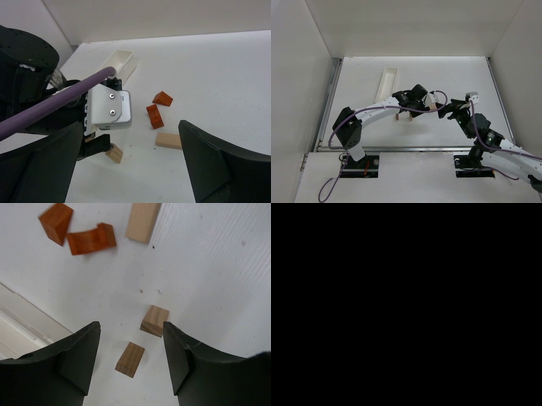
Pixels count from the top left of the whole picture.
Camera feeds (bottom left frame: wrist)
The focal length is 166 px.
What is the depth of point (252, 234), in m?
0.192
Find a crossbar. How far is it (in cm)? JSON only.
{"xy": [143, 221], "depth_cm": 20.7}
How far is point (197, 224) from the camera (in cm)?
20.4
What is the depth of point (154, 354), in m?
0.287
